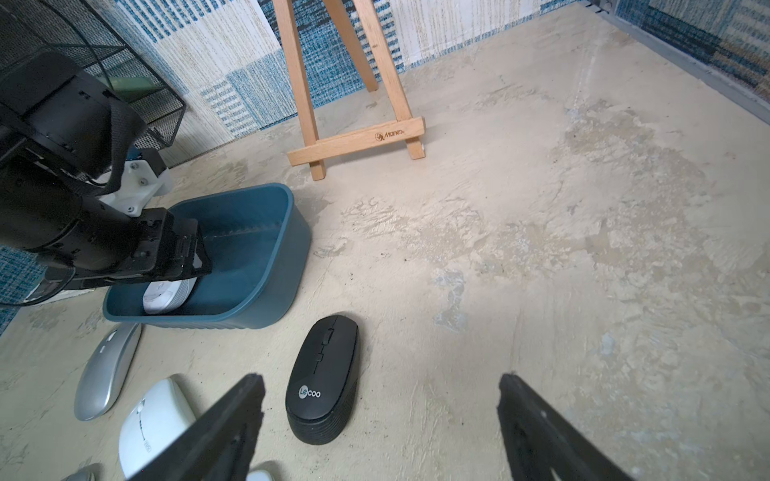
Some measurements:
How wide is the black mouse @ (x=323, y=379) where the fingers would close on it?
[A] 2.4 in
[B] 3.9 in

[A]

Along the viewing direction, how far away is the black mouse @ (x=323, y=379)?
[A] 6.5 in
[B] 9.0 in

[B]

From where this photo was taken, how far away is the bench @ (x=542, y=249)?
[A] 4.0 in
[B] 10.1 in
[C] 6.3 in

[B]

